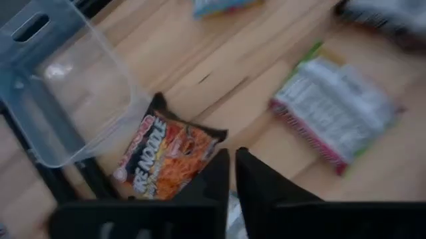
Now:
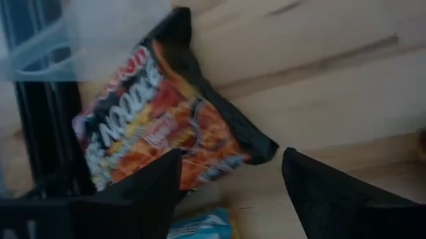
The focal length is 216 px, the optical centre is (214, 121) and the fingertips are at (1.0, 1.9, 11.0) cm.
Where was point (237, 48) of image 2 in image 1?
[191, 101]
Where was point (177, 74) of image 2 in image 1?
[173, 120]
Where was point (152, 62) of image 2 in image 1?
[158, 119]
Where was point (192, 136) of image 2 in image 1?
[190, 143]
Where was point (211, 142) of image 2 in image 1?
[201, 140]
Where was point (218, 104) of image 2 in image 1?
[197, 125]
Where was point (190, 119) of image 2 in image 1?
[187, 135]
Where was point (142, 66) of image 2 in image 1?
[152, 124]
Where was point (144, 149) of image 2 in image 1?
[169, 161]
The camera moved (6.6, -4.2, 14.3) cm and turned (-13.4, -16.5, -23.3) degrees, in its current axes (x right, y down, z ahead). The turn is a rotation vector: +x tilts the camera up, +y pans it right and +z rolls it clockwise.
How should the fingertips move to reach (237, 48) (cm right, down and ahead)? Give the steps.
Same point in image 1: (191, 101)
Lens distortion: small
Without the rotation = (191, 101) rotated by (13.4, 16.5, 23.3) degrees = (274, 53)
Parallax in x = 274 - 237 = 37 px
Pixels from centre = 274 - 214 = 60 px
Depth = (focal length * move right - pixels from centre * move ahead) / parallax = (216 * 6.6 - 60 * 14.3) / 37 = (1425.6 - 858) / 37 = 567.6 / 37 = 15.3 cm
Right of the camera = (x - centre x) * depth / focal length = (237 - 214) * 15.3 / 216 = 1.6 cm
Down from the camera = (y - centre y) * depth / focal length = (48 - 121) * 15.3 / 216 = -5.2 cm
Offset = (right, down, depth) - fingertips = (1.6, -5.2, 15.3) - (1.0, 1.9, 11.0) = (0.6, -7.1, 4.3) cm
Between the fingers? no
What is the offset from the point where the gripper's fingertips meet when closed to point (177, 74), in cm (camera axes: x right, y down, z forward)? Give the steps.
Same point in image 1: (173, 120)
Lens distortion: small
Without the rotation = (173, 120) rotated by (13.4, 16.5, 23.3) degrees = (248, 66)
Parallax in x = 248 - 177 = 71 px
Pixels from centre = 248 - 214 = 34 px
Depth = (focal length * move right - pixels from centre * move ahead) / parallax = (216 * 6.6 - 34 * 14.3) / 71 = (1425.6 - 486.2) / 71 = 939.4 / 71 = 13.2 cm
Right of the camera = (x - centre x) * depth / focal length = (177 - 214) * 13.2 / 216 = -2.3 cm
Down from the camera = (y - centre y) * depth / focal length = (74 - 121) * 13.2 / 216 = -2.9 cm
Offset = (right, down, depth) - fingertips = (-2.3, -2.9, 13.2) - (1.0, 1.9, 11.0) = (-3.3, -4.8, 2.2) cm
Between the fingers? no
